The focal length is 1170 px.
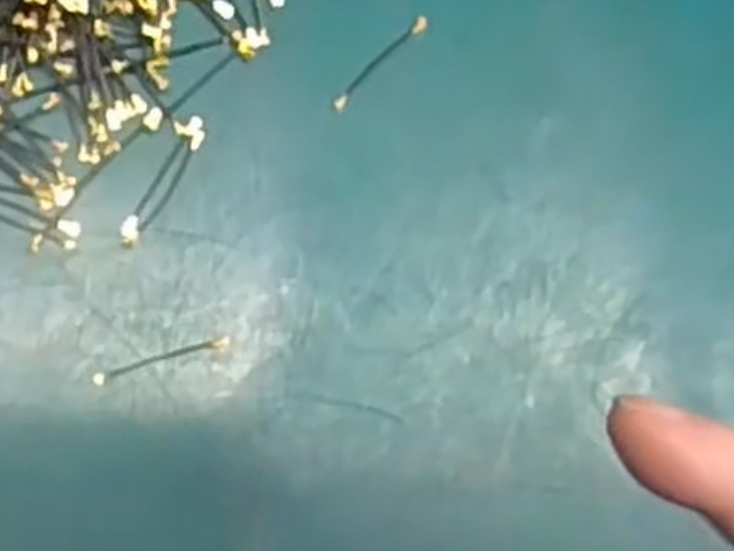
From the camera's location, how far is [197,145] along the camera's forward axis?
230mm

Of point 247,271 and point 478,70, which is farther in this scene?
point 478,70

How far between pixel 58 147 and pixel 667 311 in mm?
129

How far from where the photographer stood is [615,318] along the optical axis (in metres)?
0.254

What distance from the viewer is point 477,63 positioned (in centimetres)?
25.3

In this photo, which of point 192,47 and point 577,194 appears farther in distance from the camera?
point 577,194

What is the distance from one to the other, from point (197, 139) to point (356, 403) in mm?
61

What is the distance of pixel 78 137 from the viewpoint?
0.733 feet

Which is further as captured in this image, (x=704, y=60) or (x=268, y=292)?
(x=704, y=60)

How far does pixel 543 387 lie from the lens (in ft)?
0.813

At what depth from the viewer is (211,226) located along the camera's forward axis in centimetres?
22.9

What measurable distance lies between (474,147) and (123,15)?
0.077m

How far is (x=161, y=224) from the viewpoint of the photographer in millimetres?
227

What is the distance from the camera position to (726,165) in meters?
0.268

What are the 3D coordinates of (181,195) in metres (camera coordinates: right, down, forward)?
(-0.037, -0.016, 0.228)

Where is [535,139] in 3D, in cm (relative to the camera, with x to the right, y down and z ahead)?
(3.4, -2.8, 25.5)

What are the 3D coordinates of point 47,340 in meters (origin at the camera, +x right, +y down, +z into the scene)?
(-0.061, 0.012, 0.218)

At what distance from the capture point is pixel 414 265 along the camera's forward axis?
243 mm

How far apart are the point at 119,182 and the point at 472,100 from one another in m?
0.076

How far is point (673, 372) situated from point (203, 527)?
0.336 feet
